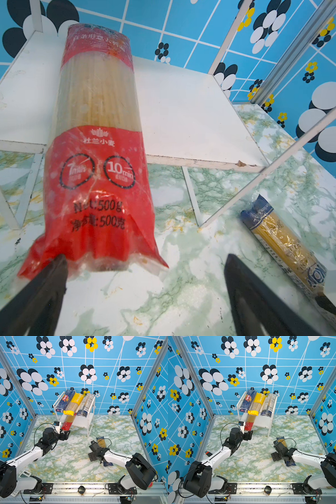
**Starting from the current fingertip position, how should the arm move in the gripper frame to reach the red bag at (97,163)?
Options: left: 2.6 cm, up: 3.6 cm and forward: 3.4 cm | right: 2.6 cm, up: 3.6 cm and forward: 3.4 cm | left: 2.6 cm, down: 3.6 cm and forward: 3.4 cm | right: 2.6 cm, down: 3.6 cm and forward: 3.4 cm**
left: 2.6 cm, up: 3.6 cm and forward: 3.4 cm

